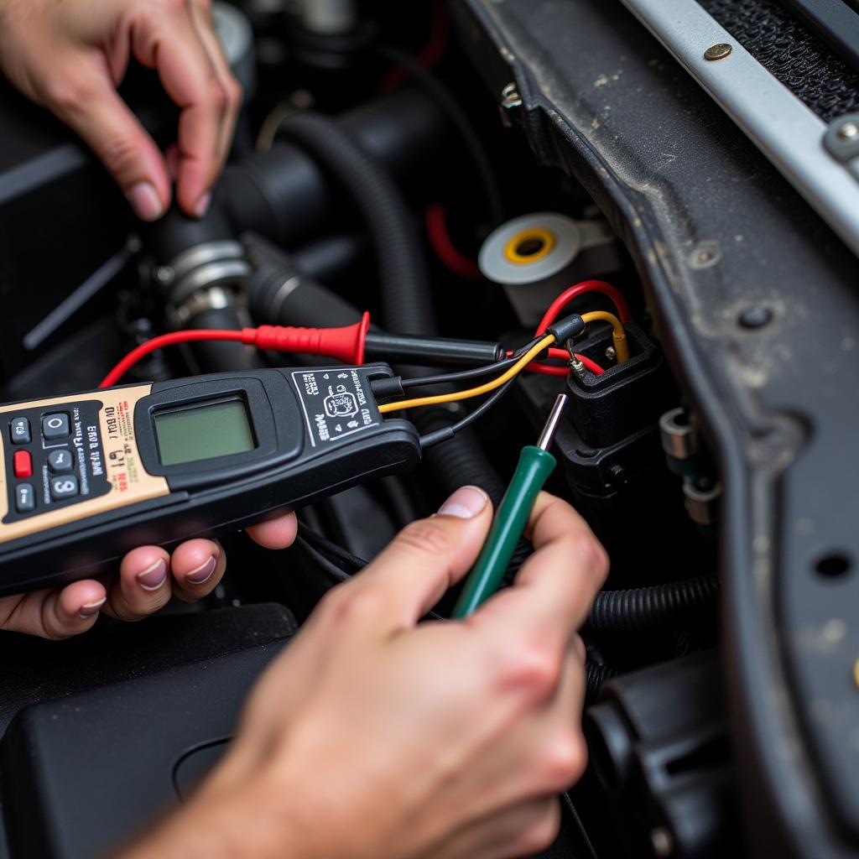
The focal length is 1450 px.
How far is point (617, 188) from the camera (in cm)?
54.8
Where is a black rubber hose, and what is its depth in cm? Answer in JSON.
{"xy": [393, 278], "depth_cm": 70.9}
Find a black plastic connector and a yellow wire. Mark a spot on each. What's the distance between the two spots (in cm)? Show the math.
Black plastic connector: at (618, 391), depth ≈ 53.8 cm
Yellow wire: at (480, 387), depth ≈ 56.3 cm
Offset across the image ≈ 5.0 cm
Depth offset = 56.3 - 53.8 = 2.5 cm
Straight-line distance = sqrt(offset across the image^2 + depth offset^2) = sqrt(5.0^2 + 2.5^2) = 5.6 cm
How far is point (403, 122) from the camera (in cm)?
77.7
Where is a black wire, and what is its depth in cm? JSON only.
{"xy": [457, 124], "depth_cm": 76.9}
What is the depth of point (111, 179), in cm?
70.6
